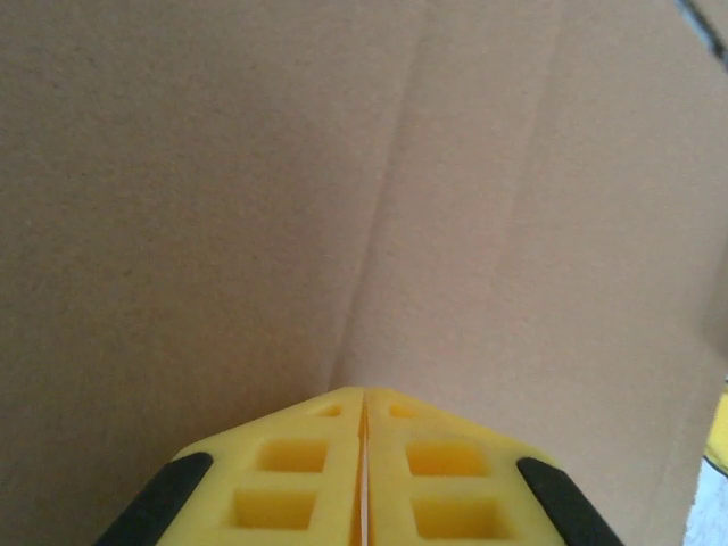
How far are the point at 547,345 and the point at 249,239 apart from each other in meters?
0.11

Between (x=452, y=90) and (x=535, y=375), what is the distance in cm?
9.4

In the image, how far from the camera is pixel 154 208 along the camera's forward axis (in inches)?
2.72

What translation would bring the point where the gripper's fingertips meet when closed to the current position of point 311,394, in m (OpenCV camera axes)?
(-0.012, -0.004, -0.002)

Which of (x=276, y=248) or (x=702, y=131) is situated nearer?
(x=276, y=248)

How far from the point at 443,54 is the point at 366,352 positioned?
6.9 centimetres

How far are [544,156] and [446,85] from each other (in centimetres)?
4.6

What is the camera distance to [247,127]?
0.07m

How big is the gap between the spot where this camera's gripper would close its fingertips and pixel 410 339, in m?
0.02

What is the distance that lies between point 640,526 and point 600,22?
237mm

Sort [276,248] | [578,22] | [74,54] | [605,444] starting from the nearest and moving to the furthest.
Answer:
[74,54] → [276,248] → [578,22] → [605,444]

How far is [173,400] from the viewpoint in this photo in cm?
7.6

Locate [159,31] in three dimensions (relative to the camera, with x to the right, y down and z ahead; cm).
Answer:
(-3.0, -3.6, 6.6)

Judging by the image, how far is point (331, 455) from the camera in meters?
0.07

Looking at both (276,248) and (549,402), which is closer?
(276,248)

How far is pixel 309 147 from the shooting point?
0.271ft

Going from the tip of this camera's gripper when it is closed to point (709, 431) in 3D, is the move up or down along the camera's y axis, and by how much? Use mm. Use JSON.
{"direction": "down", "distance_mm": 61}

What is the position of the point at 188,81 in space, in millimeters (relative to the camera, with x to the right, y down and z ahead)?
(-27, -30, 69)

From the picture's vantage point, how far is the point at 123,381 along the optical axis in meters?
0.07

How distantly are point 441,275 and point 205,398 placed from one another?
0.207ft

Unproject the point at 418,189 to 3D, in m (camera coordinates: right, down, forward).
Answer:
(0.013, -0.019, 0.103)

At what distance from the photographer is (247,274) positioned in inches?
3.16

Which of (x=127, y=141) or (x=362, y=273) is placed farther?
(x=362, y=273)

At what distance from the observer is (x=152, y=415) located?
2.94 inches

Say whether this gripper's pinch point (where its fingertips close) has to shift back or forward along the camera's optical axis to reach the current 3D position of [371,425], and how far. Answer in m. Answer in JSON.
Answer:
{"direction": "back", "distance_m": 0.021}

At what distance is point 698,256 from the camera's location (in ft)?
0.71

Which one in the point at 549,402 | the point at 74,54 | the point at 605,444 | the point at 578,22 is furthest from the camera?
the point at 605,444
